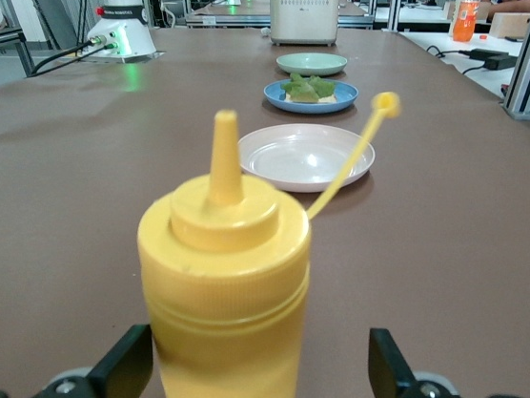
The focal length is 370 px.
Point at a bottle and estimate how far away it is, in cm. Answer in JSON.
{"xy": [224, 285], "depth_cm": 10.8}
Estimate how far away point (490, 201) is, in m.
0.45
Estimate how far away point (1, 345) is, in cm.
27.6
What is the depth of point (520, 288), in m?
0.32
